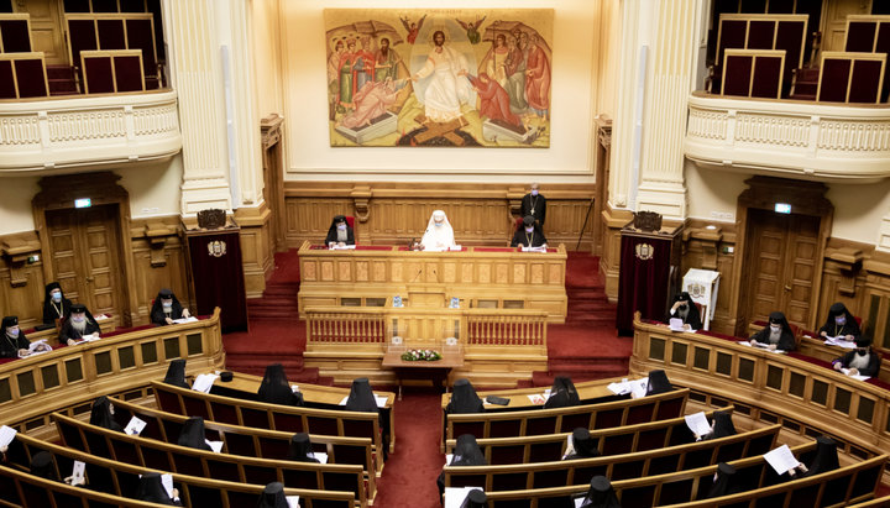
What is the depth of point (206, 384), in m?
11.281
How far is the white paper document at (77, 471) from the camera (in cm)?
910.2
